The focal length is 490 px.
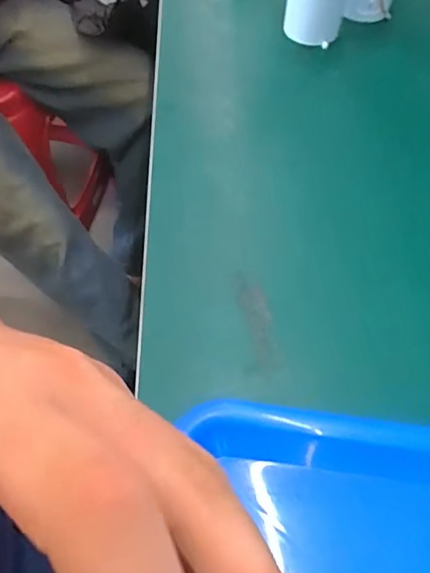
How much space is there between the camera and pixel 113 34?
0.748 meters

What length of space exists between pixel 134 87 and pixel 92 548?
2.668 ft

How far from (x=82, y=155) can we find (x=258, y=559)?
4.322 feet

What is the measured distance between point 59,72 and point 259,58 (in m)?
0.462

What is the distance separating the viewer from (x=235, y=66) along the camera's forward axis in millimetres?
451

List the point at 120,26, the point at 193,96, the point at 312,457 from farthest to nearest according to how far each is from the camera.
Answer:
the point at 120,26 > the point at 193,96 > the point at 312,457

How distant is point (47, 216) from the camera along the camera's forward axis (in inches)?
31.53

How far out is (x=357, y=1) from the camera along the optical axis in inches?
17.73

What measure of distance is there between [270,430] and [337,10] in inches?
15.07

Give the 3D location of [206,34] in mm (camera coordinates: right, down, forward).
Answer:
(-9, -253, 475)

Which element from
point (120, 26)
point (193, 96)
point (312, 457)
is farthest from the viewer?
point (120, 26)

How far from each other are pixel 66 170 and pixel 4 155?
62.0 centimetres

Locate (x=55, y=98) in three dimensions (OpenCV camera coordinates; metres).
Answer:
(-0.274, -0.322, 0.810)

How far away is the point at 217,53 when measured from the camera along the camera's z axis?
46.0 centimetres

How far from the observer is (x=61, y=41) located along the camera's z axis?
755mm

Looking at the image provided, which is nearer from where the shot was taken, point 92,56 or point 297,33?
point 297,33

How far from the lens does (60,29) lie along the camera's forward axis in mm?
761

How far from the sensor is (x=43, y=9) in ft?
2.513

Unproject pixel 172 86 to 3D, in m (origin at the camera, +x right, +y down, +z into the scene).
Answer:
(-0.038, -0.179, 0.424)

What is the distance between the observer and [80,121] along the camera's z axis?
843 millimetres

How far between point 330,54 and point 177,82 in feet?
0.478

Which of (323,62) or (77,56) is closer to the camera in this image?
(323,62)

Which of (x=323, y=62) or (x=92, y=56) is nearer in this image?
(x=323, y=62)
